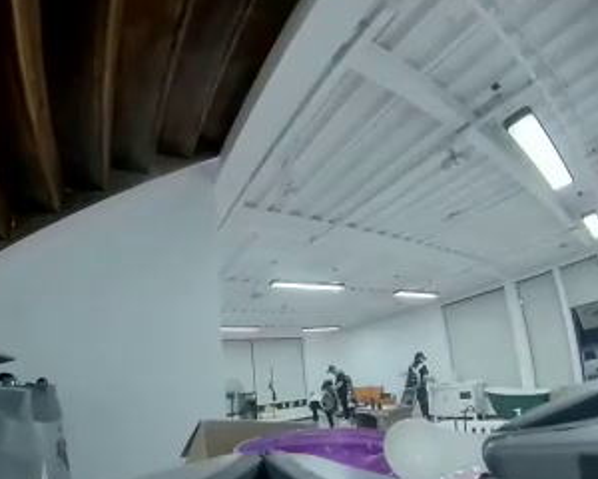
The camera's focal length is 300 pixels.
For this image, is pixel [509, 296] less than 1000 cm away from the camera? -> yes
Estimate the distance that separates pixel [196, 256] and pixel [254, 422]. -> about 101 cm
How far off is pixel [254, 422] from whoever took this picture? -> about 100 cm
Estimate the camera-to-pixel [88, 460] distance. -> about 92 cm
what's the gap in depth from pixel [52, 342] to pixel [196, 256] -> about 64 cm
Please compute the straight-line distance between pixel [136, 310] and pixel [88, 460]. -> about 78 cm
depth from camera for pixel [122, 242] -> about 142 cm
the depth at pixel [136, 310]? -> about 135 cm
